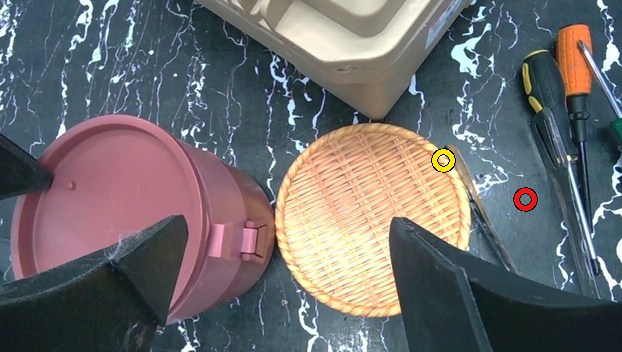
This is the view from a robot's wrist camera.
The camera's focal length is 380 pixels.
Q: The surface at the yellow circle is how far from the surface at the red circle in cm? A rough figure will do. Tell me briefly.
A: Somewhere around 8 centimetres.
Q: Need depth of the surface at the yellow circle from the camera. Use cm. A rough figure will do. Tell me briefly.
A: About 34 centimetres from the camera.
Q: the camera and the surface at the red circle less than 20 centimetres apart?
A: no
